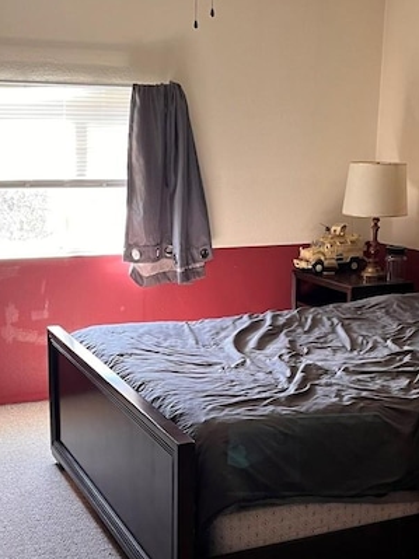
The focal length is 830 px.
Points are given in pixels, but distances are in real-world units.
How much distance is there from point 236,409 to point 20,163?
8.14 ft

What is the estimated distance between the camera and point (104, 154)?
4893mm

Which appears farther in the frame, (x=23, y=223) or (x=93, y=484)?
(x=23, y=223)

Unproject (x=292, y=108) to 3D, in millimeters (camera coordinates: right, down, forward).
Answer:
(514, -1066, 5309)

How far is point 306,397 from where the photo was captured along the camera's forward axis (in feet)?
9.62

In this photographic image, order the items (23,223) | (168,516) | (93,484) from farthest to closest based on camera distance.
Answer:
1. (23,223)
2. (93,484)
3. (168,516)

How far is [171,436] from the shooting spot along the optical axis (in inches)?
101

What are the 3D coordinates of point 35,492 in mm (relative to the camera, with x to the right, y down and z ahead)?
(-780, 956, 3656)

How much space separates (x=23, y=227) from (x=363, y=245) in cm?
216

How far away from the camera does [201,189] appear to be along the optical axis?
503 cm

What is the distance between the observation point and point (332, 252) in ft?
17.3

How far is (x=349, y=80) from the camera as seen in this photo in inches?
214

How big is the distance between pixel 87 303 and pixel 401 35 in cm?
257

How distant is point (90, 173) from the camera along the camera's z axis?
4.87 meters

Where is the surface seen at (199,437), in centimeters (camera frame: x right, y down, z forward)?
(-3, 50, 261)

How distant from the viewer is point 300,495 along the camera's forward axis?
2.71 meters

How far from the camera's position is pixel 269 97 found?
5.24 metres

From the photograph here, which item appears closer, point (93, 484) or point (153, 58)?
point (93, 484)

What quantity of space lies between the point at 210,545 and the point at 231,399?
1.64 feet

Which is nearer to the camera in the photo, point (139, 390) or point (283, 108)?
point (139, 390)

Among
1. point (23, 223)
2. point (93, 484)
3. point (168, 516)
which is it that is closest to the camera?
point (168, 516)

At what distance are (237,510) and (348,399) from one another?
1.87 ft

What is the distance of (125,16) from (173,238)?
4.24 feet
